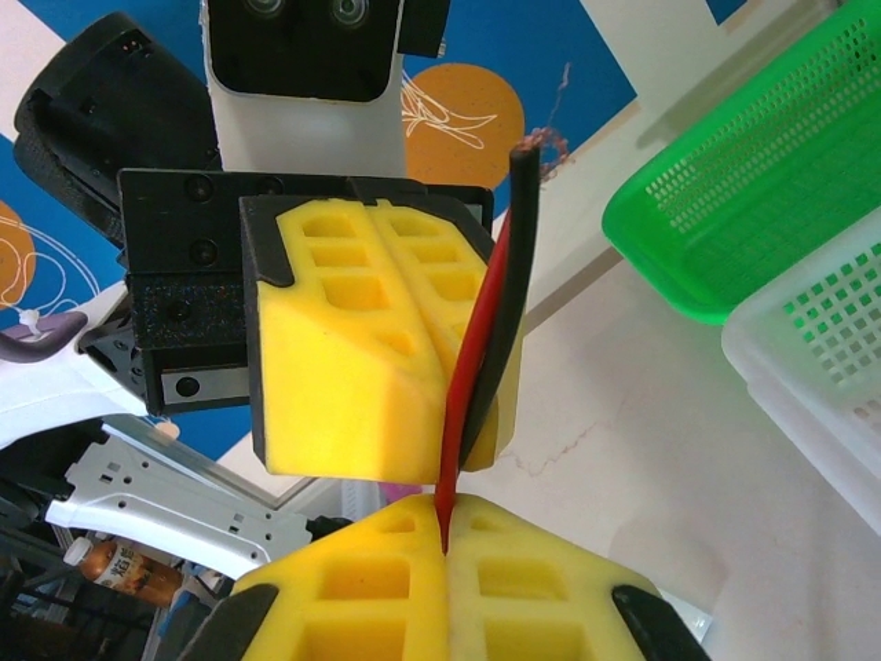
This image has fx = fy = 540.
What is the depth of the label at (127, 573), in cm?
82.3
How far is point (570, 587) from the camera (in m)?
0.065
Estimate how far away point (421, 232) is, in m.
0.118
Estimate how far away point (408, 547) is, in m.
0.073
